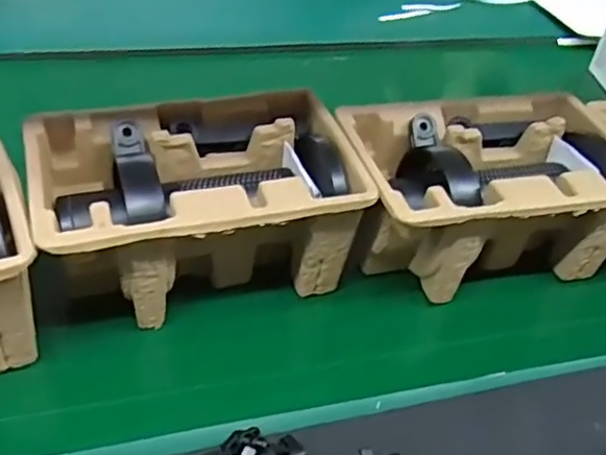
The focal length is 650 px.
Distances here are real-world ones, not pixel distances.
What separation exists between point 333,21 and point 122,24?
0.349m

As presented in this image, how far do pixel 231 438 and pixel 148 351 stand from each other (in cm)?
12.7

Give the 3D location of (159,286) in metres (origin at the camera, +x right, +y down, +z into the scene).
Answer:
(-0.099, 0.041, 0.448)

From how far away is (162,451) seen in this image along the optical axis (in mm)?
394

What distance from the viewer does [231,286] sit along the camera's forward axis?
50.9 centimetres

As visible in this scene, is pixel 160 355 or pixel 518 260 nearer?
pixel 160 355

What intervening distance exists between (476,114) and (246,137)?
0.199 metres

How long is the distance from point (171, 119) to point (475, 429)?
12.29 inches

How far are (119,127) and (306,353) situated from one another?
0.767 feet

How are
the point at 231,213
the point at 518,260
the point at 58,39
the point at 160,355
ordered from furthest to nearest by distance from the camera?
the point at 58,39, the point at 518,260, the point at 160,355, the point at 231,213

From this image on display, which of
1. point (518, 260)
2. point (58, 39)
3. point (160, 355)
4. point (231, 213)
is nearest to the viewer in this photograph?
point (231, 213)

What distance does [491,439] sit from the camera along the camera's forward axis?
1.405 ft

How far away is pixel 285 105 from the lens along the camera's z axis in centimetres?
52.6

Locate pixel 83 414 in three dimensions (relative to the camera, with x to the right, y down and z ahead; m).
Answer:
(-0.161, 0.138, 0.479)

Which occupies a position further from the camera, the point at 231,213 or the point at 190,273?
the point at 190,273

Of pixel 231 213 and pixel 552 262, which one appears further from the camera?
pixel 552 262

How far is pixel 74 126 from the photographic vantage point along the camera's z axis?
1.556 feet

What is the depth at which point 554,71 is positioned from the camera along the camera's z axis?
1075 millimetres

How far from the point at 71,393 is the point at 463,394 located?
0.921 feet

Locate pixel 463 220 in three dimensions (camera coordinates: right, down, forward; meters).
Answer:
(0.107, -0.005, 0.434)

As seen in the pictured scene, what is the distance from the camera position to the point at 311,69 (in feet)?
4.769

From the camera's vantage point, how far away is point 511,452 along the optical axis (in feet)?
1.401

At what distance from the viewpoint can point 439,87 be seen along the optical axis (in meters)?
1.350
